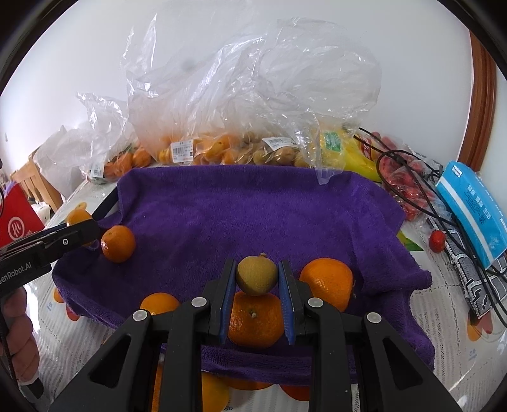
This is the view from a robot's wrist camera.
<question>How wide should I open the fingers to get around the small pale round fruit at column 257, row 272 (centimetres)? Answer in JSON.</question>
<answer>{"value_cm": 2.4}</answer>
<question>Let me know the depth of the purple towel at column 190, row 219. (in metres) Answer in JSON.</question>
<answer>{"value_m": 0.213}</answer>
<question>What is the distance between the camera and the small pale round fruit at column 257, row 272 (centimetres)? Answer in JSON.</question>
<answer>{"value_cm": 10.5}</answer>
